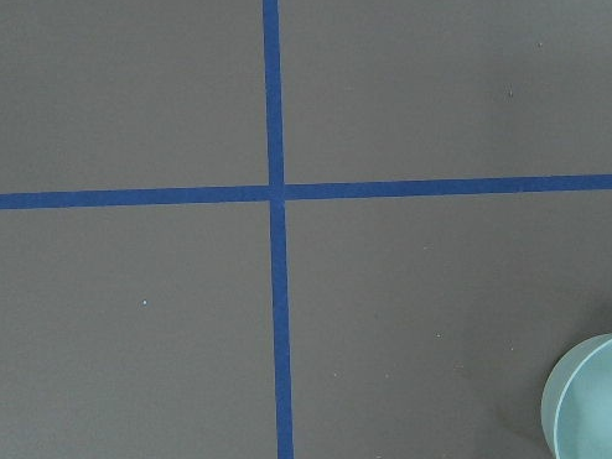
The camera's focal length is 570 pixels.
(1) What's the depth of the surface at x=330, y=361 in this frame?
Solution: approx. 38 cm
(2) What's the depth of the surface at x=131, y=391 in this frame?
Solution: approx. 37 cm
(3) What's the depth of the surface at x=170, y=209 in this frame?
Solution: approx. 37 cm
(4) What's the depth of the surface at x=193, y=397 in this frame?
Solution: approx. 38 cm
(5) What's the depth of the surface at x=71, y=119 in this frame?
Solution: approx. 37 cm
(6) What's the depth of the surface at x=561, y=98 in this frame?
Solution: approx. 38 cm
